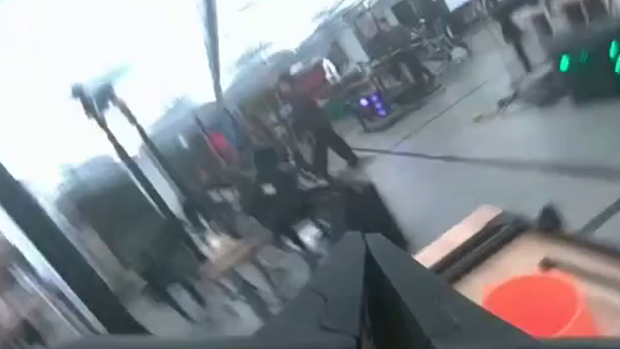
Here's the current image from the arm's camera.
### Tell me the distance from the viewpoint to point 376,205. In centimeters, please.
About 244.7 centimeters.

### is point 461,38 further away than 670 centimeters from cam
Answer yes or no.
No.

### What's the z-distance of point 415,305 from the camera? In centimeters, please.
About 7.1 centimeters.

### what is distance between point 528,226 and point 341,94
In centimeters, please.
About 346.9 centimeters.

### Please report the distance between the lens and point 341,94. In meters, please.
About 4.130 meters.

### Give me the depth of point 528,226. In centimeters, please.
About 78.2 centimeters.

